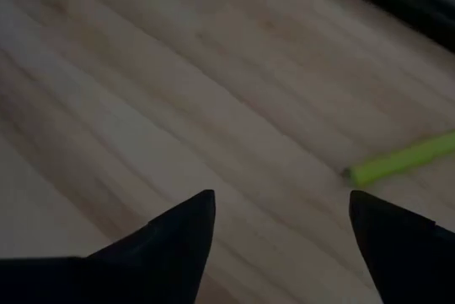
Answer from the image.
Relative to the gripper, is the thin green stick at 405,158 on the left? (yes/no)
No.
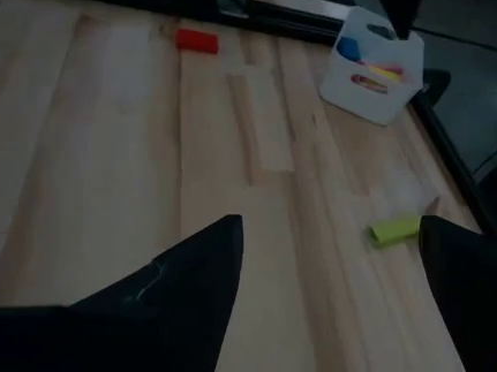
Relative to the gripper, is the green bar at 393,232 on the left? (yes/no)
No.
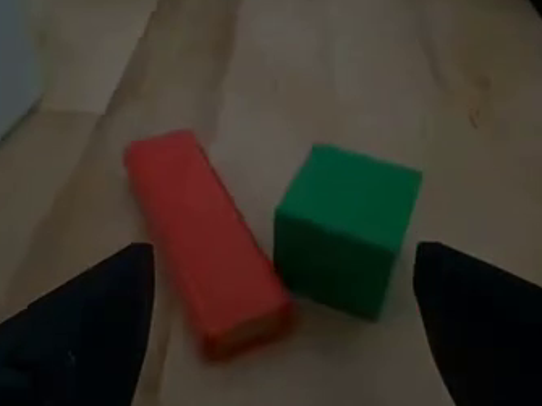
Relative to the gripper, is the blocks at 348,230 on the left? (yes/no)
No.
